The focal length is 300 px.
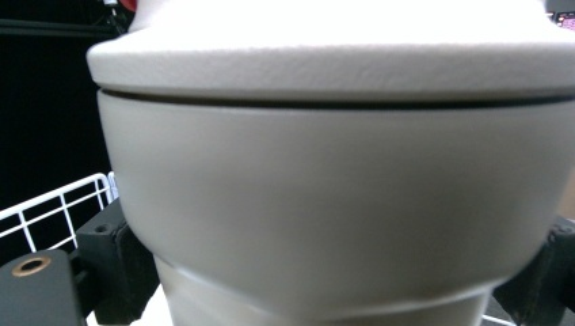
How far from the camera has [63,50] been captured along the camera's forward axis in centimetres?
95.1

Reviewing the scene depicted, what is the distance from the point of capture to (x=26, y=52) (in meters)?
0.864

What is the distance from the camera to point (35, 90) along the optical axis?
2.938 ft

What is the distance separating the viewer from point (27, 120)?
887 millimetres

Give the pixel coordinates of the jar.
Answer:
(326, 204)

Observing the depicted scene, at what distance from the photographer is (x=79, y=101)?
3.331 ft

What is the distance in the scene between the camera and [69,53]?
96.8 cm

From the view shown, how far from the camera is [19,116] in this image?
86.9 centimetres
